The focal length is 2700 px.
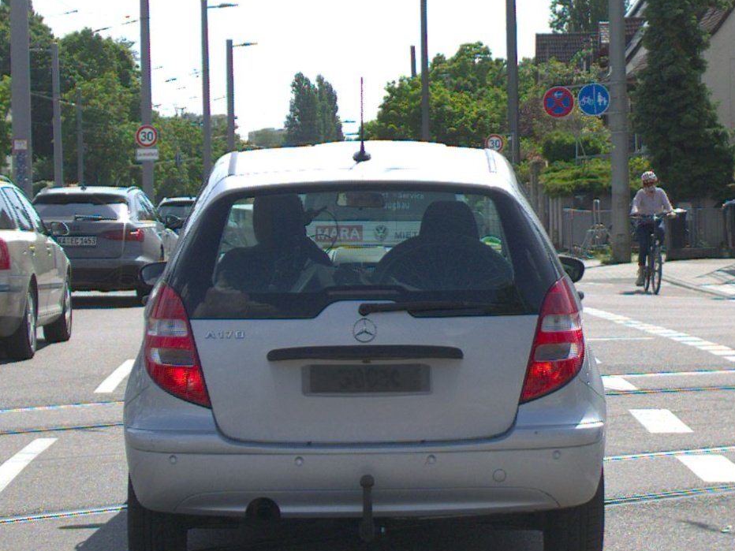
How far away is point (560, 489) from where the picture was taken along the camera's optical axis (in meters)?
9.04

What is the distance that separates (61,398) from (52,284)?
352cm

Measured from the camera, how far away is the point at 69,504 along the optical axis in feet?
40.1

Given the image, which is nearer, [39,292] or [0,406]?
[0,406]

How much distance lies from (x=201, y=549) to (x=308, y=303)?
3.15 ft

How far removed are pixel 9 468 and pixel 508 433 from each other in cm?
508

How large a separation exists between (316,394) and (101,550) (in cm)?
199

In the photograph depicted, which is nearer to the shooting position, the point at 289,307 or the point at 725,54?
the point at 289,307

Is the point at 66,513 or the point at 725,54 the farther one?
the point at 725,54

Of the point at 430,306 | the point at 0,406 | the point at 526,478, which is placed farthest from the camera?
the point at 0,406

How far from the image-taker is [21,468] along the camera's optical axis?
1356 centimetres

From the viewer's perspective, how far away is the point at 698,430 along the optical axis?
15559 mm

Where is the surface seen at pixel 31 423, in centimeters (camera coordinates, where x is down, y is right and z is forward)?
(89, -203, 1641)

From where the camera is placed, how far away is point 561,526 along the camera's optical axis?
9.10 metres

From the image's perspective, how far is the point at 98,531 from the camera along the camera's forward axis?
37.1 feet

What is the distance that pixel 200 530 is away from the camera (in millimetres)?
9129

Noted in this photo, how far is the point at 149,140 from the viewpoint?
72.4 metres

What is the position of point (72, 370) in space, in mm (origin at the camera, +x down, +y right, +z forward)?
(717, -2224, 20406)

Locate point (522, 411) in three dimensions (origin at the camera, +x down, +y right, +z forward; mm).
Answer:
(453, 519, 9074)

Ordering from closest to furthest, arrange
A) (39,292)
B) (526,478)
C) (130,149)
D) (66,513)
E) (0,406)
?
(526,478) < (66,513) < (0,406) < (39,292) < (130,149)

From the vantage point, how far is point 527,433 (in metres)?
9.13

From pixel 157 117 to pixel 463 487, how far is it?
63627 mm

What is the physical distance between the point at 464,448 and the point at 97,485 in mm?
4208
